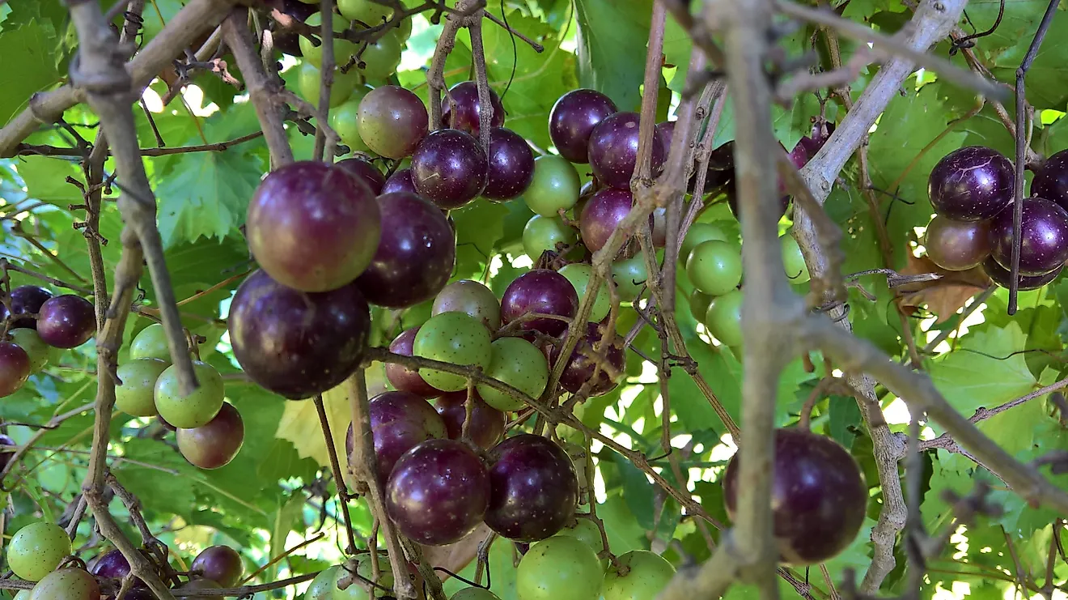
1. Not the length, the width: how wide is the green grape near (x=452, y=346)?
roughly 2.1 cm
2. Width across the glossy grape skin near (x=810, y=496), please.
I'd estimate 2.3 cm.
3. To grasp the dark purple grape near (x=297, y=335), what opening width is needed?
I'd say 2.5 cm.
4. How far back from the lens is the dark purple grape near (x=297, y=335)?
18.6 cm from the camera.
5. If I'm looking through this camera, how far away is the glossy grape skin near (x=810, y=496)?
17.4 cm, roughly.
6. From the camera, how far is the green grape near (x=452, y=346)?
Maybe 26.8 cm.
